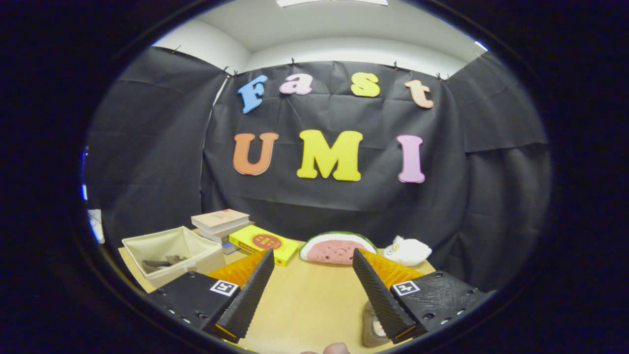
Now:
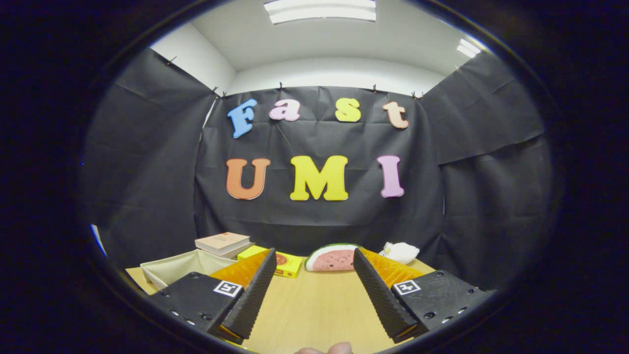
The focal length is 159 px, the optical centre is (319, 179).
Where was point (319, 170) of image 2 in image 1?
[330, 146]
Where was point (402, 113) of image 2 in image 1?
[426, 92]
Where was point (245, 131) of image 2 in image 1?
[255, 105]
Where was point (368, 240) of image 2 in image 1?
[378, 230]
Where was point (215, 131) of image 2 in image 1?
[226, 107]
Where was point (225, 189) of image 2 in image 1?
[232, 164]
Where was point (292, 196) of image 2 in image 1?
[298, 173]
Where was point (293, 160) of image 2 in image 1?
[302, 134]
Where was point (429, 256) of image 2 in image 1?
[441, 256]
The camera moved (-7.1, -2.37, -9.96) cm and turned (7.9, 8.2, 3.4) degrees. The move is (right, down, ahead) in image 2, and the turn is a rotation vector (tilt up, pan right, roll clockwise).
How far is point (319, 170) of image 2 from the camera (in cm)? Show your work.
Match in image 1: (330, 146)
Lens distortion: small
With the camera's turn undone = (330, 146) rotated by (-7.9, -8.2, -3.4) degrees = (306, 168)
Disparity in x = 306 - 319 = -13 px
Pixels from centre = 306 - 319 = -13 px
Depth = (focal length * move right - pixels from centre * move ahead) / disparity = (159 * (-7.1) - (-13) * (-9.96)) / (-13) = (-1128.9 - 129.48) / (-13) = -1258.38 / (-13) = 96.8 cm
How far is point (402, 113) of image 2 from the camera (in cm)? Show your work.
Match in image 1: (426, 92)
Lens distortion: too large to triangulate
Depth by eye: about 102.1 cm
